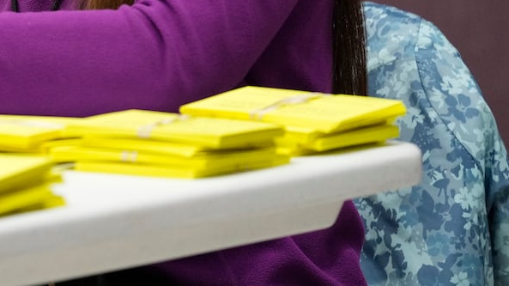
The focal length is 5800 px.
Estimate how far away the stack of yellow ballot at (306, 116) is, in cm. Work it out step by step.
Edges: (180, 112), (399, 131)
True span ≈ 16.2 cm
Span in the image = √((399 - 180)² + (131 - 112)²) = 220 px
Depth = focal length · true span / span in the image = 5800 · 16.2 / 220 = 427.1 cm
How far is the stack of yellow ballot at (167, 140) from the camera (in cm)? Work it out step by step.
Edges: (53, 143), (289, 159)
True span ≈ 17.1 cm
Span in the image = √((289 - 53)² + (159 - 143)²) = 237 px
Depth = focal length · true span / span in the image = 5800 · 17.1 / 237 = 418.5 cm
